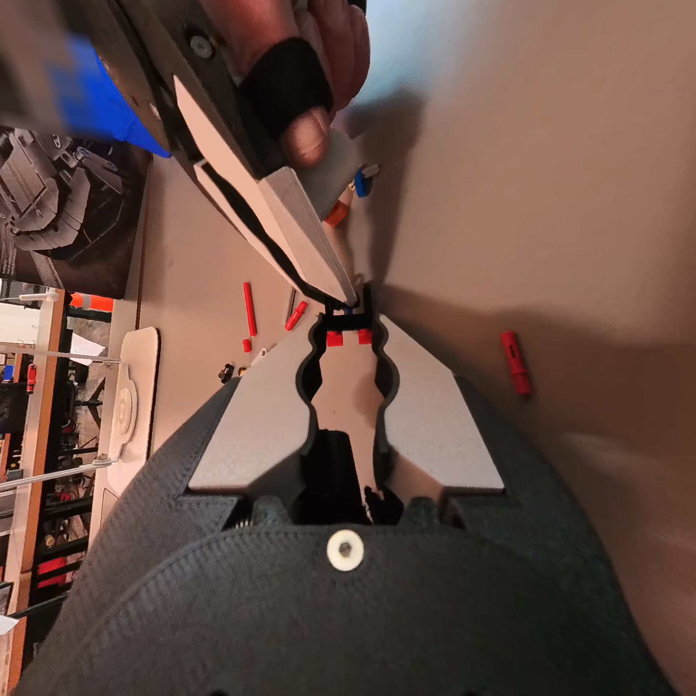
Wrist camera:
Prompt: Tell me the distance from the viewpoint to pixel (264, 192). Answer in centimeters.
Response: 10.9 centimeters

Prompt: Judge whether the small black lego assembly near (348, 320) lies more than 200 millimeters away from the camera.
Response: no

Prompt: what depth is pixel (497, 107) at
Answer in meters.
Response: 0.125 meters

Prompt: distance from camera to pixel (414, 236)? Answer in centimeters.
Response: 14.5 centimeters

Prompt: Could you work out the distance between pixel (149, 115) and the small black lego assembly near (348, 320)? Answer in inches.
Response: 5.1 inches

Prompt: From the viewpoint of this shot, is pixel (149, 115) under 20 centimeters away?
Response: yes

